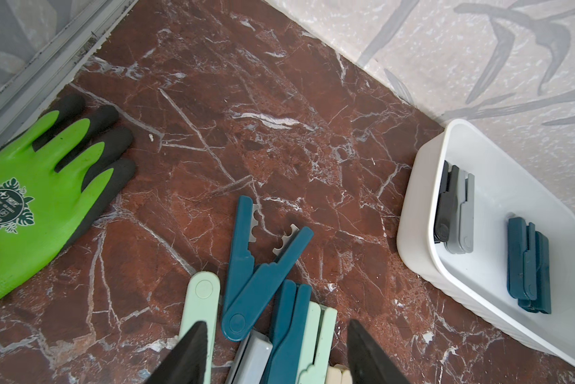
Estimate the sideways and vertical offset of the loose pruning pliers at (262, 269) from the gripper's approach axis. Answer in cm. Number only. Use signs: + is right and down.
(-1.5, 8.3)
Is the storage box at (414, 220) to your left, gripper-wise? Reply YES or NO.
NO
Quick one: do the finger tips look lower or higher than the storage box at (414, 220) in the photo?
lower
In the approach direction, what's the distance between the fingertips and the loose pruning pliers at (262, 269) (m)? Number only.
0.129
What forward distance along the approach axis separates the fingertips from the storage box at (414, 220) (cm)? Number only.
21.0
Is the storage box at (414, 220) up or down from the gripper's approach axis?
down
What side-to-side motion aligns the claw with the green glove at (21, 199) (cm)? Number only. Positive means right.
-22.1
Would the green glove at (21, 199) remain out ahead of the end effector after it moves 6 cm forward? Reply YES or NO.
YES
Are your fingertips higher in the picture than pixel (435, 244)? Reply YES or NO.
NO
